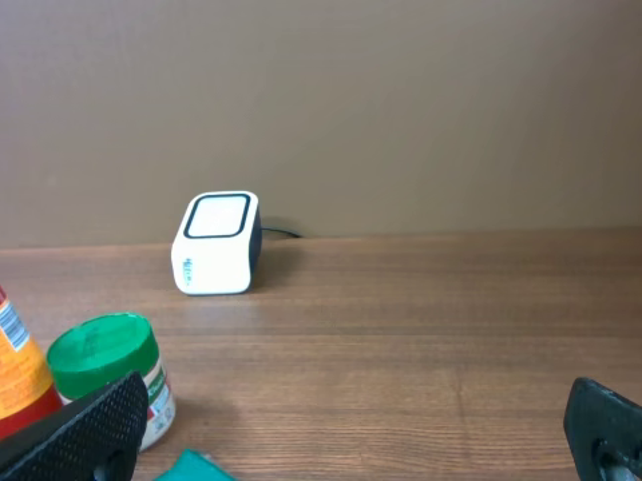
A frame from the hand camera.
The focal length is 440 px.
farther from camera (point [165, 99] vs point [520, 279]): point [165, 99]
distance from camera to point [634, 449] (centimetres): 6.7
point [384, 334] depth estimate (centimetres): 42.3
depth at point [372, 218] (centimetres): 63.2
